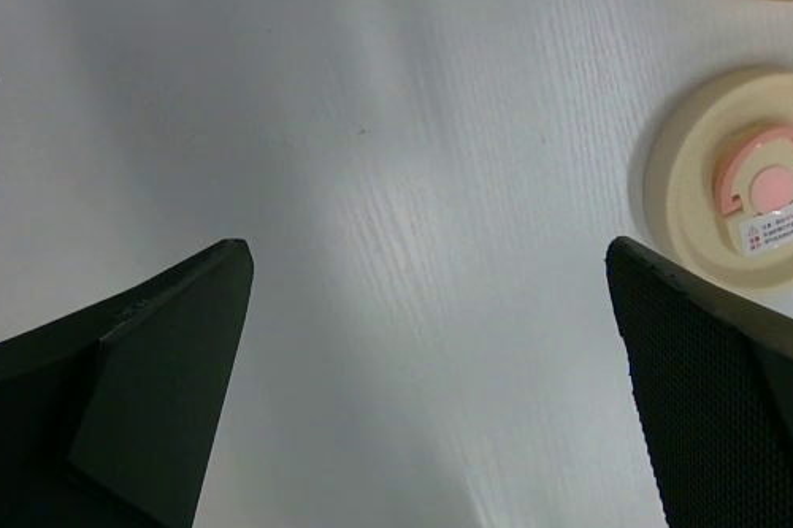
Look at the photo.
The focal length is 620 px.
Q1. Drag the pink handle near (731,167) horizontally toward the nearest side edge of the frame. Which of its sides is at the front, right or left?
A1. right

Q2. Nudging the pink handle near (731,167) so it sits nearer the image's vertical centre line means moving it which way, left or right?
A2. left

